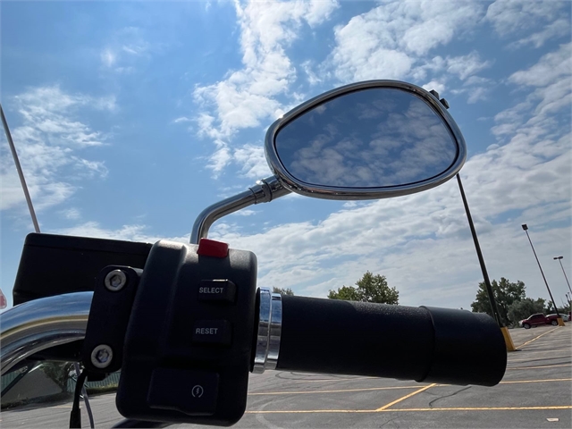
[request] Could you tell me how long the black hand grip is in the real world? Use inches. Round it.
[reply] That's around 5in.
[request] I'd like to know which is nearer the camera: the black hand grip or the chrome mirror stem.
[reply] the black hand grip
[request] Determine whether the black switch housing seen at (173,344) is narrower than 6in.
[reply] Yes.
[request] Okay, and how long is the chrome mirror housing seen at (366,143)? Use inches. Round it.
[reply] around 7in
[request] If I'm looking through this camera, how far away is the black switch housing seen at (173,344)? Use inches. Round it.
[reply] 12in.
